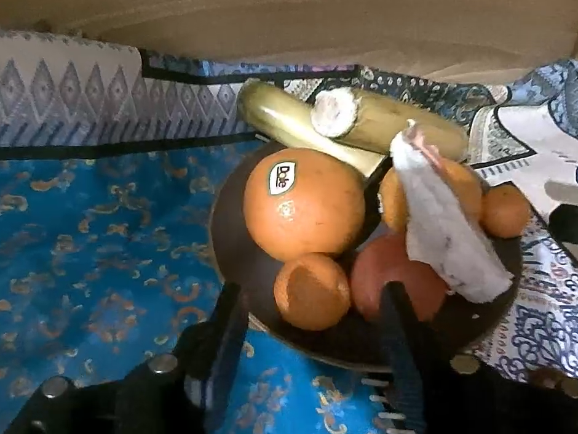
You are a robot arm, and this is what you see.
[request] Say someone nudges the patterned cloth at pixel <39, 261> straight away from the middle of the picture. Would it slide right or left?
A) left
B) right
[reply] A
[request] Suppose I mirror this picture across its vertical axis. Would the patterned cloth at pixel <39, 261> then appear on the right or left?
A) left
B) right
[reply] B
